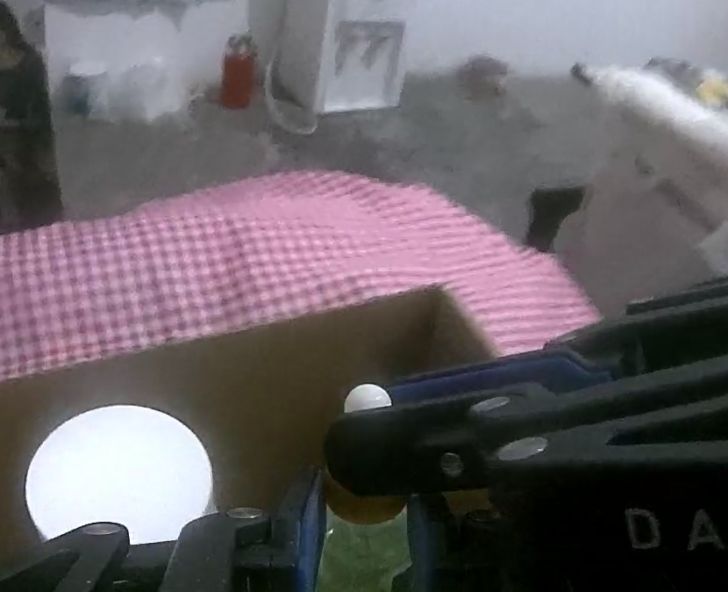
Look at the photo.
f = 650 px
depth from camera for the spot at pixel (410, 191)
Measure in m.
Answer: Somewhere near 0.49 m.
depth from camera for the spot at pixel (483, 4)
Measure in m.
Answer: Somewhere near 1.85 m.
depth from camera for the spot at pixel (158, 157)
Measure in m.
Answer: Somewhere near 1.36 m.
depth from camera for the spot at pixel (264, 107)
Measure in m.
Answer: Somewhere near 1.60 m.
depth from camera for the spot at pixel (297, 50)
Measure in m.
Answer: Somewhere near 1.59 m.
